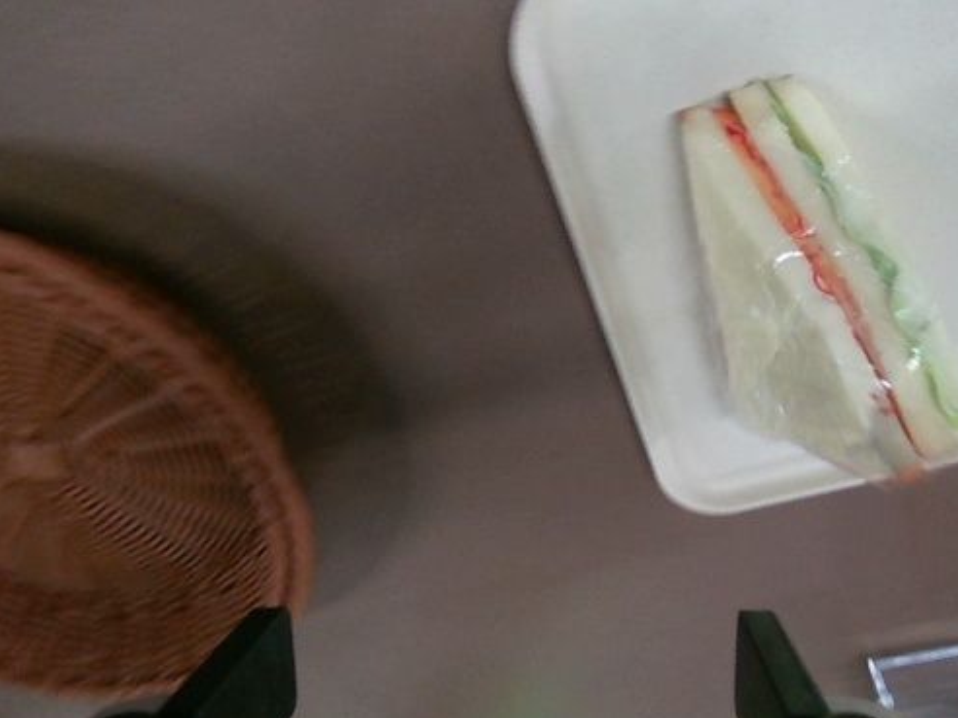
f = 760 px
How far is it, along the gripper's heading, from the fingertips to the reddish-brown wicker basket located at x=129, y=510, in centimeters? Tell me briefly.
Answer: Around 22.7 cm forward.
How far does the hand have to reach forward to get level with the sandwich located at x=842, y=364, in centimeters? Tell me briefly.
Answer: The sandwich located at x=842, y=364: 9.8 cm.
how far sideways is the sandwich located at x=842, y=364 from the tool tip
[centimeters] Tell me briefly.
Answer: 10.2 cm right, more or less.
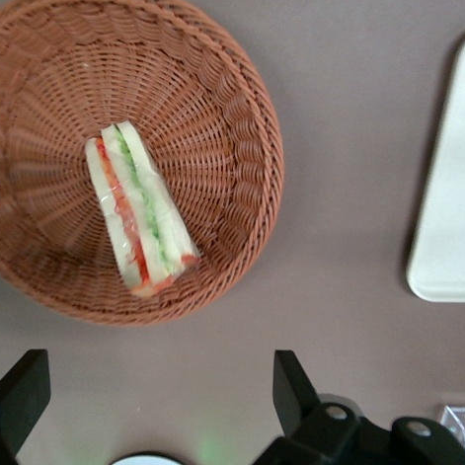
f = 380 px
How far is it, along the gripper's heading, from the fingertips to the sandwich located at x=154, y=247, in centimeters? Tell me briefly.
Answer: Around 12.5 cm forward.
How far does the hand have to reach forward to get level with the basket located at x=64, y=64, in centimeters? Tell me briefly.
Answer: The basket located at x=64, y=64: 19.5 cm.
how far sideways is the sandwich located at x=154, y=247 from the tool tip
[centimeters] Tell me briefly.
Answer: 1.6 cm left, more or less.
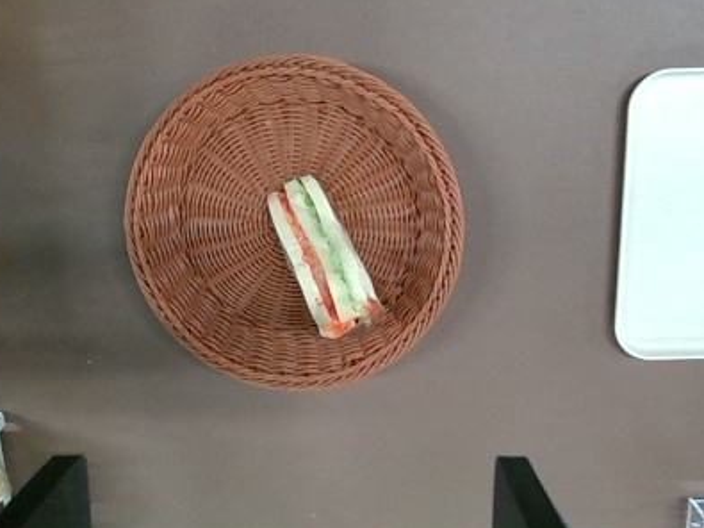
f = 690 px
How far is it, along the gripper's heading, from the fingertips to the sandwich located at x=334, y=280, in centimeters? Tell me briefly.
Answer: Around 38.8 cm forward.
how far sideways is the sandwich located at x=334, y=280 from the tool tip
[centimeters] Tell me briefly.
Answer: 0.3 cm right, more or less.
